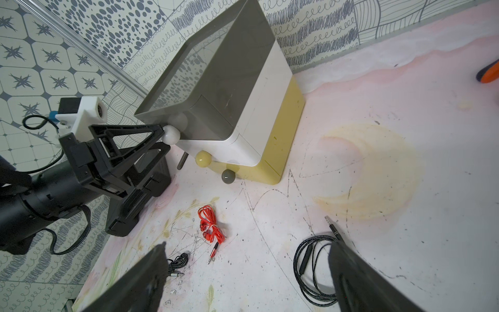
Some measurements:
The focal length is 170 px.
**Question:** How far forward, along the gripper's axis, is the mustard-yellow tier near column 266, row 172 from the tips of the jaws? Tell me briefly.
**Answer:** Approximately 19.2 cm.

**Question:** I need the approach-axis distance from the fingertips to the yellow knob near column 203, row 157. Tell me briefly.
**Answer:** Approximately 21.2 cm.

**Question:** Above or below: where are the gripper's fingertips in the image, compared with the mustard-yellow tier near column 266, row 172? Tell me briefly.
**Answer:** The gripper's fingertips appear below the mustard-yellow tier near column 266, row 172 in the image.

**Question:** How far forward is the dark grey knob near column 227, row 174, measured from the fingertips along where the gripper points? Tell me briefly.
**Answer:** Around 23.5 cm forward.

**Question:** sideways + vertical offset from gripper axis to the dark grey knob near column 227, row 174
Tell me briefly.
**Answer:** Move the gripper 4.2 cm left and 10.8 cm down.

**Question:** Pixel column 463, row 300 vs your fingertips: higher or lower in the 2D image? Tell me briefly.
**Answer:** Pixel column 463, row 300 is lower in the 2D image.

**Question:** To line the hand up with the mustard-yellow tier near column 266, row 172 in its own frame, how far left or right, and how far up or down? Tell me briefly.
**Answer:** It's 3.0 cm right and 7.5 cm down.

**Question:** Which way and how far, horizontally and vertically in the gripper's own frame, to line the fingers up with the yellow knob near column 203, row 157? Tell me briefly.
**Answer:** You'd move 8.0 cm left and 5.9 cm down.

